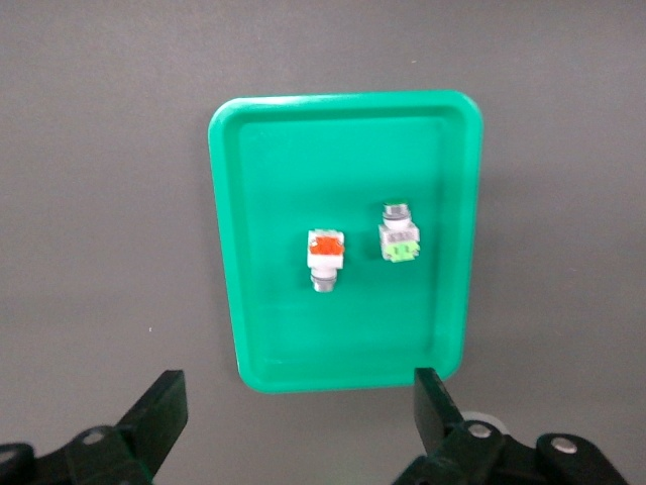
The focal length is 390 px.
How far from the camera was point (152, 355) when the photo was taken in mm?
473

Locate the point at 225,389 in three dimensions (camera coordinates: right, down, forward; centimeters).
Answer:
(-12.7, 18.0, 49.3)

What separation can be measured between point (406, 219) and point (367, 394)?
0.24m

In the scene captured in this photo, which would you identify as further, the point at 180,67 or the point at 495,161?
the point at 495,161

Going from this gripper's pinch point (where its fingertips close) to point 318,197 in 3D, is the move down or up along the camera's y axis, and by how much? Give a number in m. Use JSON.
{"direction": "up", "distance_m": 0.115}

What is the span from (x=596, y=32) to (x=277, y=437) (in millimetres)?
586

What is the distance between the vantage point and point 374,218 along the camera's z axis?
0.43 meters

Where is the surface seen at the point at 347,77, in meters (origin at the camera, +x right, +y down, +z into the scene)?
(0.021, -0.166, 0.382)

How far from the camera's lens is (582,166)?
0.42m

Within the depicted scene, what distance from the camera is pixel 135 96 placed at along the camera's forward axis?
1.241 ft

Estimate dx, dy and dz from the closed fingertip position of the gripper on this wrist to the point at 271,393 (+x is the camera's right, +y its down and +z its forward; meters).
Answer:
(-0.060, 0.125, 0.334)

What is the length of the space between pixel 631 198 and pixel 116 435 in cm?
53.0

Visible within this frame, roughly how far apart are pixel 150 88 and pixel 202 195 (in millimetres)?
113

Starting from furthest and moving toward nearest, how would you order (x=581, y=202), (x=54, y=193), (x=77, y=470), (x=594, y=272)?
(x=594, y=272)
(x=581, y=202)
(x=54, y=193)
(x=77, y=470)

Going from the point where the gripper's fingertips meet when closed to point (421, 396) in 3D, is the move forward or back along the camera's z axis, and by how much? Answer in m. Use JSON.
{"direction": "back", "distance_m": 0.026}

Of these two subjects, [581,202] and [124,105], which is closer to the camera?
[124,105]

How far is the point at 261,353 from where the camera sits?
47.2 cm

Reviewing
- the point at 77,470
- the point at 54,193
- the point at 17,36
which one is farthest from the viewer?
the point at 54,193

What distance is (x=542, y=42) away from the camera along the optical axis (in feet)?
1.25

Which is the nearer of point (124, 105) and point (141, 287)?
point (124, 105)

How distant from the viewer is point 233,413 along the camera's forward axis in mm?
506

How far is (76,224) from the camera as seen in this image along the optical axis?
0.42 m

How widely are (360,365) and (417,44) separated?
35.9 cm

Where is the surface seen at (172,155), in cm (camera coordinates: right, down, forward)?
(-15.7, -9.4, 39.8)

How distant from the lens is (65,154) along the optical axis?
1.289 ft

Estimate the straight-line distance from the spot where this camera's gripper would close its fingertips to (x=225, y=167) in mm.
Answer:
267

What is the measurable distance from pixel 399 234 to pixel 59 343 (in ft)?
1.37
